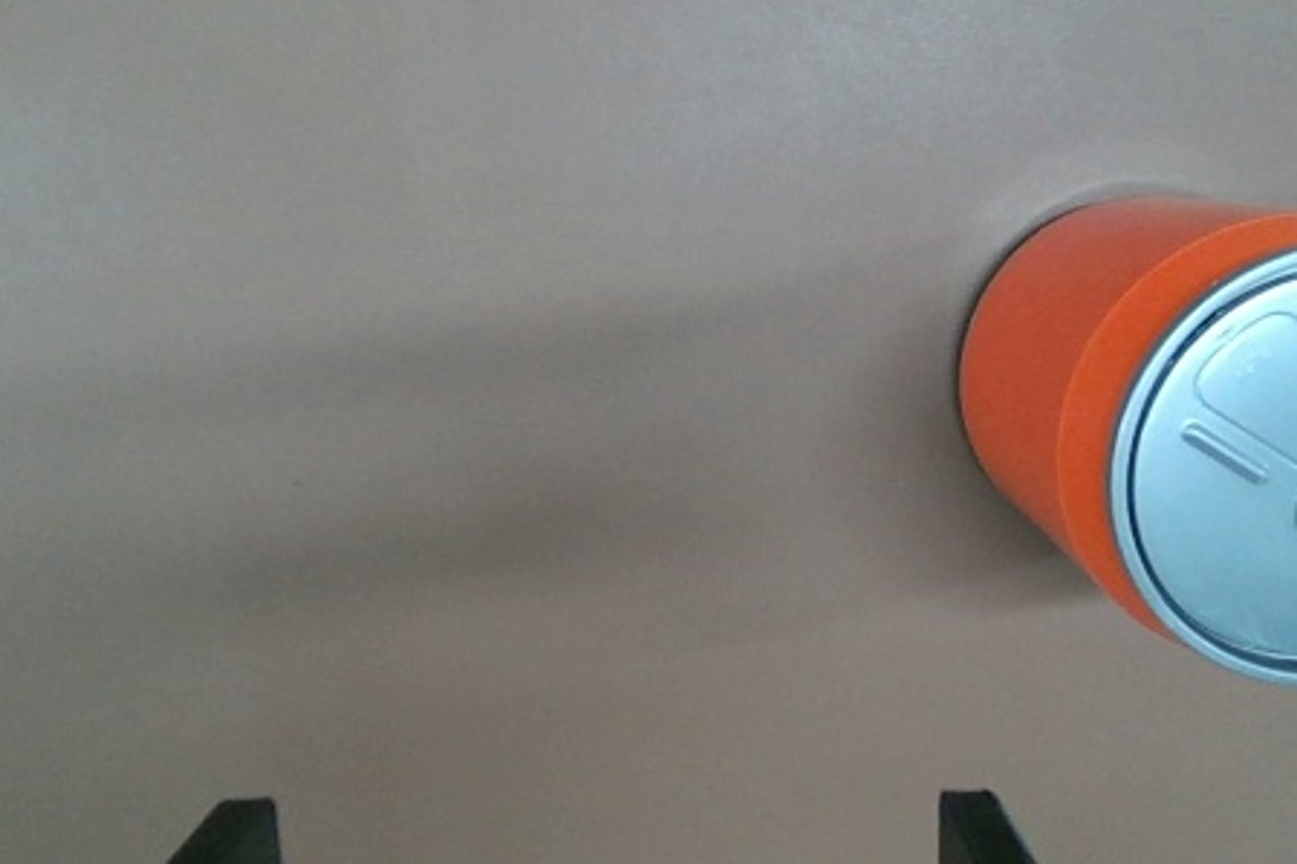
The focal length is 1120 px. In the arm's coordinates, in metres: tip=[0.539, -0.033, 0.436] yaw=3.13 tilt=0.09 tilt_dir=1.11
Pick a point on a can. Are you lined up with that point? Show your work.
Can: at (1292, 426)
Going straight down, the gripper lands at: (689, 352)
Error right in the image ≈ 0.218 m
Error up in the image ≈ 0.003 m
Image right, in the arm's axes = (cos(yaw), sin(yaw)) = (cos(3.13), sin(3.13)) = (-1.000, 0.012)
Image up, in the arm's axes = (-sin(yaw), cos(yaw)) = (-0.012, -1.000)
Move = error right × image right + error up × image up = 0.218 × (-1.000, 0.012) + 0.003 × (-0.012, -1.000) = (-0.218, 0.000) m
Target = tip + move = (0.539, -0.033) + (-0.218, 0.000) = (0.321, -0.033) m
Distance to move = √((-0.218)² + 0.000²) = 0.218 m
Lined up (within 0.02 m)? 0.218 ≥ 0.02, so no
